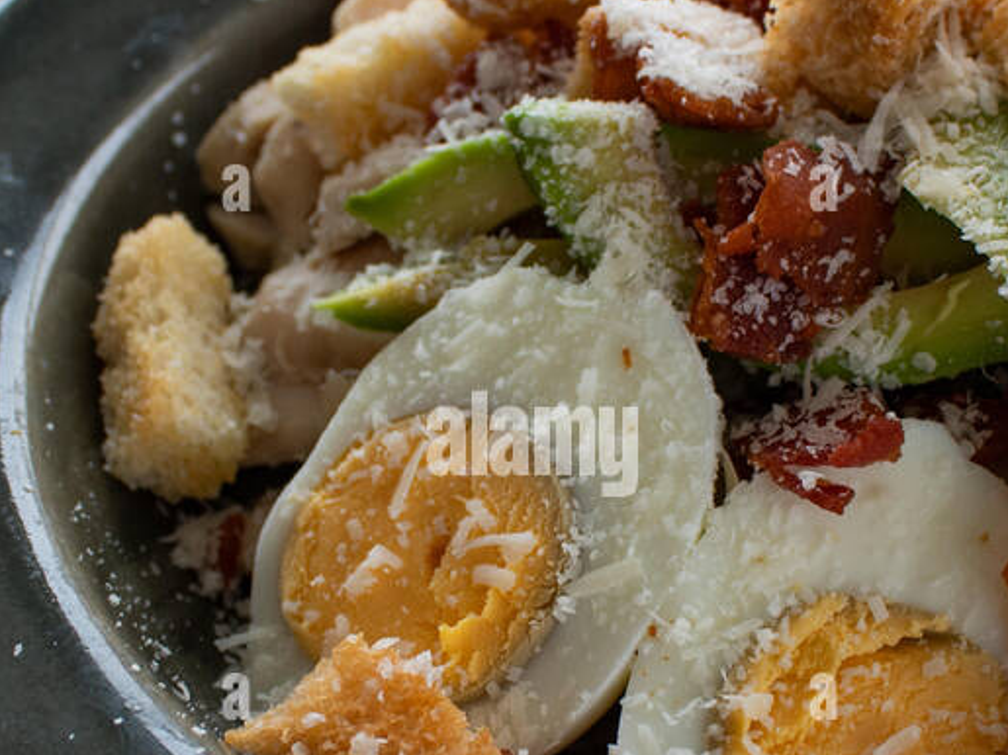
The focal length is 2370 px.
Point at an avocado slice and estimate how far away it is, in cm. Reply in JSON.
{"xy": [449, 194], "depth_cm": 24.0}
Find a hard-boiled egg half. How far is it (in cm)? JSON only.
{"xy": [823, 691], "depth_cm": 21.6}
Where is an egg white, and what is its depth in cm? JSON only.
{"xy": [721, 619], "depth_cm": 22.1}
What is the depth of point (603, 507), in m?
0.228
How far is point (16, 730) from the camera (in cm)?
20.7
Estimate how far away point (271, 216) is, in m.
0.271
